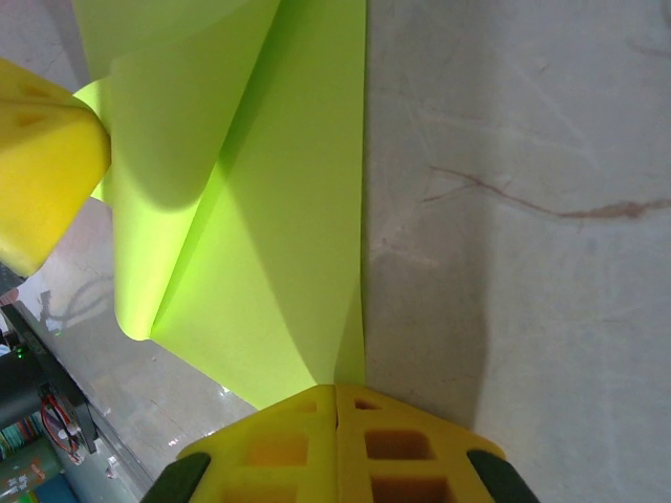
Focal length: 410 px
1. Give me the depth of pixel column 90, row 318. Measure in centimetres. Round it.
Approximately 23 cm.
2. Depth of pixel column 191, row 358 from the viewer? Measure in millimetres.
About 142 mm.
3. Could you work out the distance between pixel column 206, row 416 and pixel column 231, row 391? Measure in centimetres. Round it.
Close to 3 cm.
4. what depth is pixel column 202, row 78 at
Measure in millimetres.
I'd estimate 74 mm.
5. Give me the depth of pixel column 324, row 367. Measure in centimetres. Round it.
Somewhere near 9 cm.
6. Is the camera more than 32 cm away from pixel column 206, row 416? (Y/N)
N
